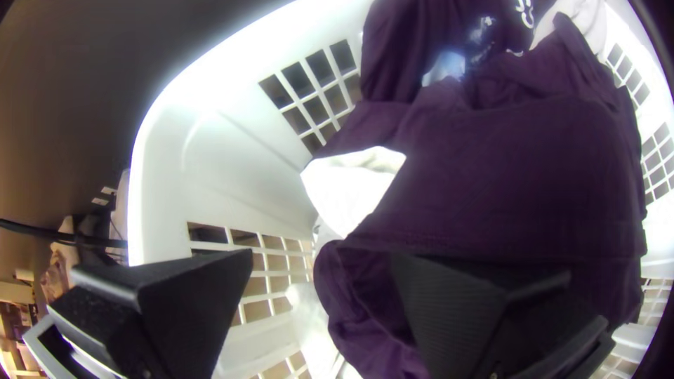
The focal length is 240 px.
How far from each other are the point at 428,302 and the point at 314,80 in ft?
0.588

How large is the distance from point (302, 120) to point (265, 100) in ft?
0.134

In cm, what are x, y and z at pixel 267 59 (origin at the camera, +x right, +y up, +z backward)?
(-3.9, 10.2, -15.9)

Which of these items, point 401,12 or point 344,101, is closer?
point 401,12

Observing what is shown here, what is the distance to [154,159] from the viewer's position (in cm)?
14.3

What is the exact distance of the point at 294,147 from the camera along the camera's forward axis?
235mm

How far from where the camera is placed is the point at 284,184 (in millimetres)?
251

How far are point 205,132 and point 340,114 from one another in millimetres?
124

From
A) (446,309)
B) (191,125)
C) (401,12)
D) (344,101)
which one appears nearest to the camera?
(446,309)

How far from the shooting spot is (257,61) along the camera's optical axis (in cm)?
15.8

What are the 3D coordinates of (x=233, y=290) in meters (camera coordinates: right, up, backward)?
(-0.034, -0.038, -0.087)

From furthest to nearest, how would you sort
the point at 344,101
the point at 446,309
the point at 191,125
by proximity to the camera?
the point at 344,101, the point at 191,125, the point at 446,309

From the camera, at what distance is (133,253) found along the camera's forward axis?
0.352ft

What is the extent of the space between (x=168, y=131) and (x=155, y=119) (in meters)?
0.015

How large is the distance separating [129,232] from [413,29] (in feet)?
0.815

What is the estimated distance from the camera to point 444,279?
64 mm

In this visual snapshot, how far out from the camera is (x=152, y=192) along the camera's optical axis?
131 mm

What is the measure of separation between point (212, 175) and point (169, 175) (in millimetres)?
41

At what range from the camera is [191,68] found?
0.482 ft

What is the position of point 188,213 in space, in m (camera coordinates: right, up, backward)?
(-0.091, -0.013, -0.151)

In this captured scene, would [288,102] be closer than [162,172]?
No

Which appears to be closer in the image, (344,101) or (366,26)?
(366,26)

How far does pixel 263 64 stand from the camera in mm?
162
